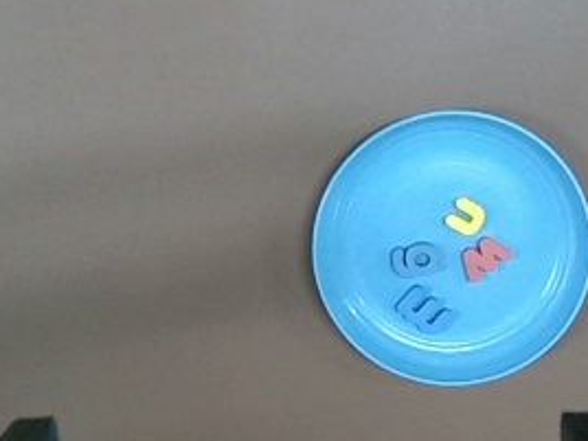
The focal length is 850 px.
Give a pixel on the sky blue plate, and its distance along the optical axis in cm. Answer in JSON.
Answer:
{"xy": [540, 194], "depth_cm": 59.7}

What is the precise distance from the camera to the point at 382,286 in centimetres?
62.6

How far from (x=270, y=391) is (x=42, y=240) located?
20.3 cm

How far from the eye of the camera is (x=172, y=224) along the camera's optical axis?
2.089ft

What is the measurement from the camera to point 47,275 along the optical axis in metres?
0.655

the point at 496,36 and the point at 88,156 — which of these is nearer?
the point at 496,36

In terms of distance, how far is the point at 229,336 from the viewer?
2.140 ft

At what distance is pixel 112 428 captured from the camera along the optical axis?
678 millimetres

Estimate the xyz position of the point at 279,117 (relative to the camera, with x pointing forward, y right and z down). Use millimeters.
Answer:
(610, -10, -75)

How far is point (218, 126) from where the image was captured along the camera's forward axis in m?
0.616

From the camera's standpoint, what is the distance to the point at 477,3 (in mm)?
577

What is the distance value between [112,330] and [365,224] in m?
0.205

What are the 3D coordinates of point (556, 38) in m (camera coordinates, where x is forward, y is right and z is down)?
(0.577, 0.185, -0.128)

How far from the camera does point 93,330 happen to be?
26.04 inches

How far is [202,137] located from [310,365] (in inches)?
7.38

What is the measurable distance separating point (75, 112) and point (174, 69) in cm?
7.9

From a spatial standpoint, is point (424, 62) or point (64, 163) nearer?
point (424, 62)
